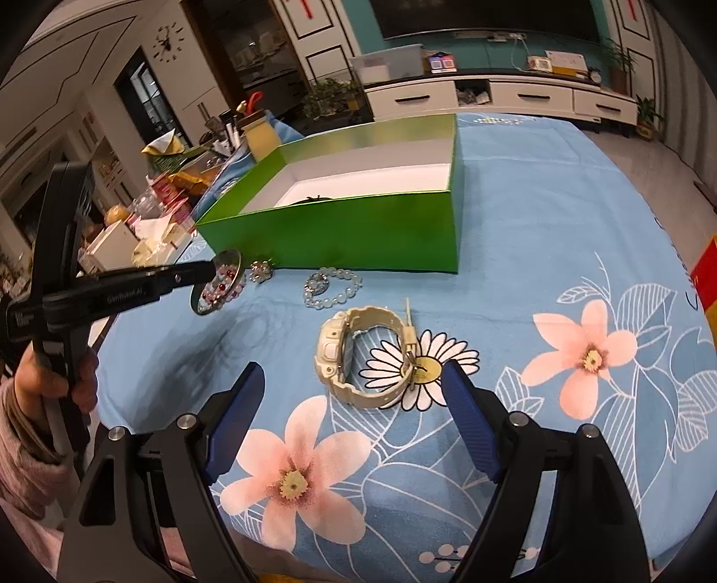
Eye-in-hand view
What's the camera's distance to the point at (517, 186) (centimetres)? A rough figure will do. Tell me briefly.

Roughly 26 centimetres from the viewpoint.

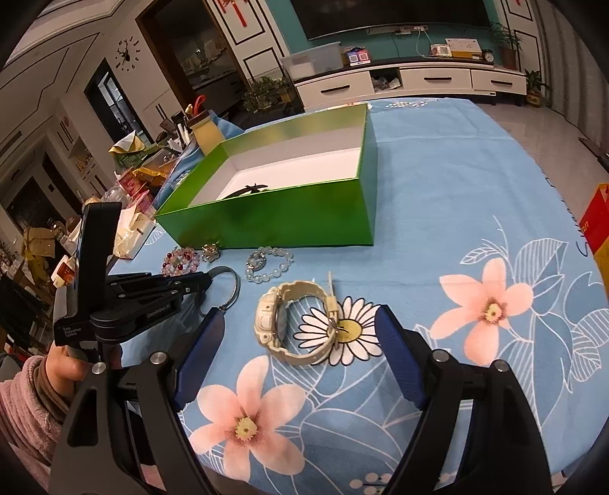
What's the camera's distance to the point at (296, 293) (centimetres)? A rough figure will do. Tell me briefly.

Roughly 19 centimetres from the viewpoint.

